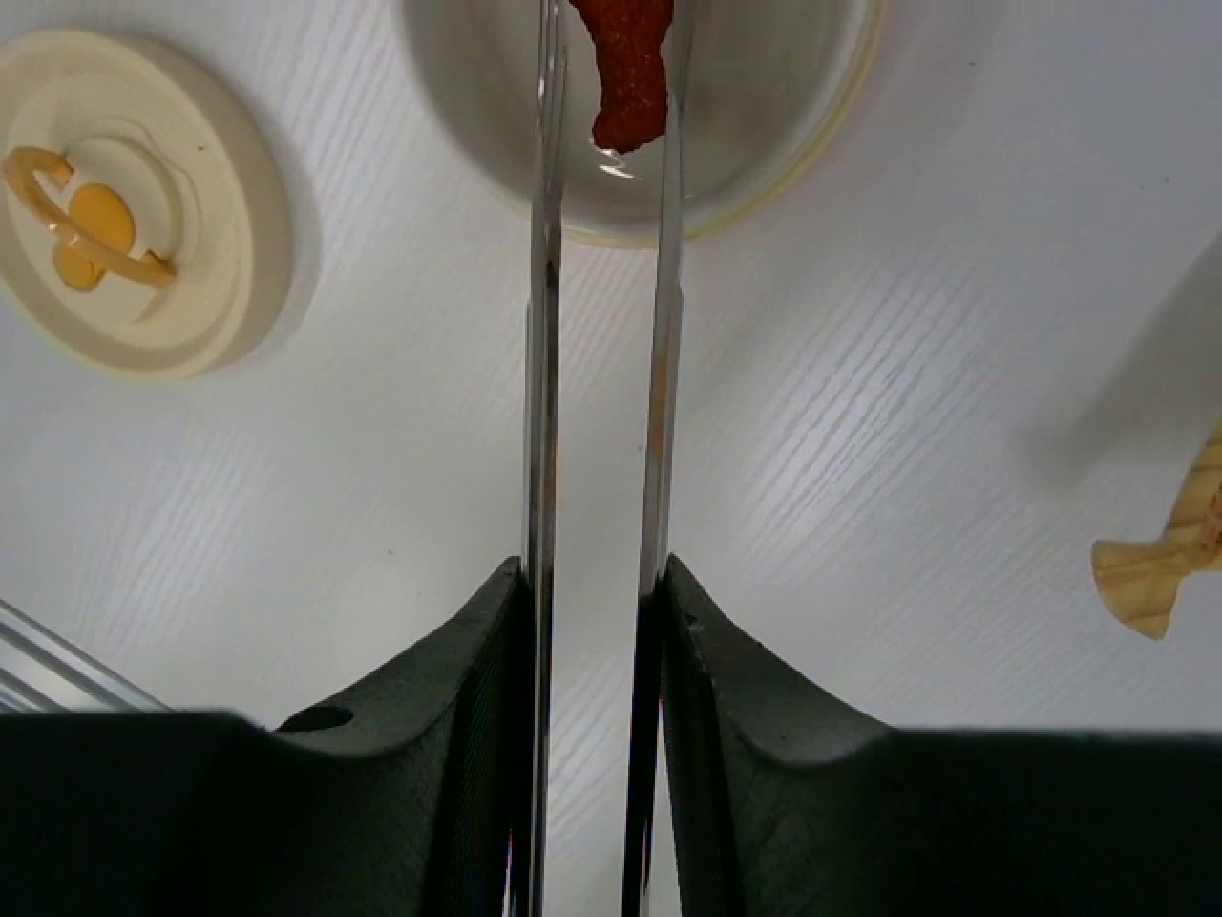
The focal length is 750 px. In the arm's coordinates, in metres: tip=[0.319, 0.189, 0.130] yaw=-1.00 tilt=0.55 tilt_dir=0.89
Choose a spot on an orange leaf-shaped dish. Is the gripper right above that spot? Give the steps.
Orange leaf-shaped dish: pixel (1161, 562)
Where the gripper would land: (659, 410)
Offset right in the image ≈ 0.134 m
Offset up in the image ≈ -0.015 m
Image right, in the arm's axes = (cos(yaw), sin(yaw)) = (cos(-1.00), sin(-1.00)) = (0.540, -0.841)
Image up, in the arm's axes = (-sin(yaw), cos(yaw)) = (0.841, 0.540)
Move = offset right × image right + offset up × image up = 0.134 × (0.540, -0.841) + (-0.015) × (0.841, 0.540) = (0.060, -0.121) m
Goal = tip + move = (0.319, 0.189) + (0.060, -0.121) = (0.379, 0.068) m
Length of the move = √(0.060² + (-0.121)²) = 0.135 m
Lined up (within 0.02 m)? 0.135 ≥ 0.02, so no
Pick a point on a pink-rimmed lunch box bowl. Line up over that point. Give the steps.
Pink-rimmed lunch box bowl: pixel (802, 115)
Where the gripper would land: (659, 410)
Offset right in the image ≈ 0.036 m
Offset up in the image ≈ 0.087 m
Image right, in the arm's axes = (cos(yaw), sin(yaw)) = (cos(-1.00), sin(-1.00)) = (0.540, -0.841)
Image up, in the arm's axes = (-sin(yaw), cos(yaw)) = (0.841, 0.540)
Move = offset right × image right + offset up × image up = 0.036 × (0.540, -0.841) + 0.087 × (0.841, 0.540) = (0.093, 0.017) m
Goal = tip + move = (0.319, 0.189) + (0.093, 0.017) = (0.412, 0.206) m
Length of the move = √(0.093² + 0.017²) = 0.095 m
Lined up already (within 0.02 m)? 0.095 ≥ 0.02, so no
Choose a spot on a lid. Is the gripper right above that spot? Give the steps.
Lid: pixel (119, 201)
Where the gripper would land: (659, 410)
Offset right in the image ≈ -0.182 m
Offset up in the image ≈ 0.066 m
Image right, in the arm's axes = (cos(yaw), sin(yaw)) = (cos(-1.00), sin(-1.00)) = (0.540, -0.841)
Image up, in the arm's axes = (-sin(yaw), cos(yaw)) = (0.841, 0.540)
Move = offset right × image right + offset up × image up = -0.182 × (0.540, -0.841) + 0.066 × (0.841, 0.540) = (-0.043, 0.189) m
Goal = tip + move = (0.319, 0.189) + (-0.043, 0.189) = (0.276, 0.378) m
Length of the move = √((-0.043)² + 0.189²) = 0.194 m
Lined up (within 0.02 m)? 0.194 ≥ 0.02, so no
